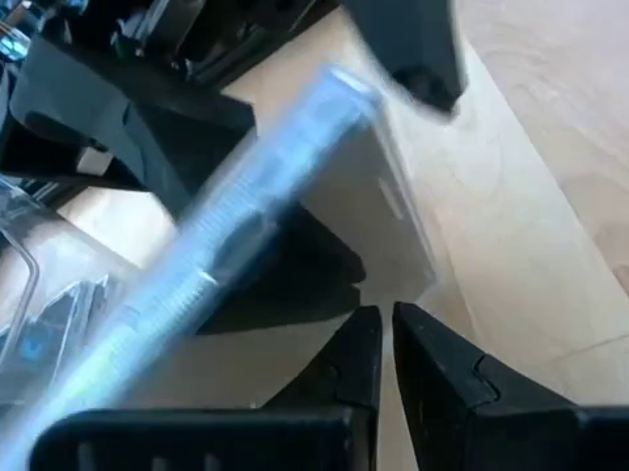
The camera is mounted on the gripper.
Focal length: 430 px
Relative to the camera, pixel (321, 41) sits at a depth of 34 cm.
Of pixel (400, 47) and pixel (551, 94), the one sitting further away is pixel (551, 94).
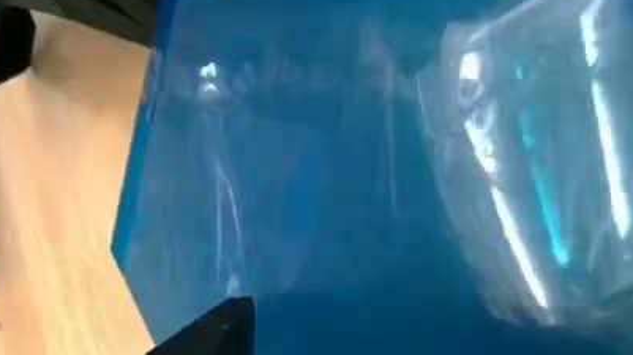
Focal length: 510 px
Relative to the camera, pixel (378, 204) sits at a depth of 13 cm.
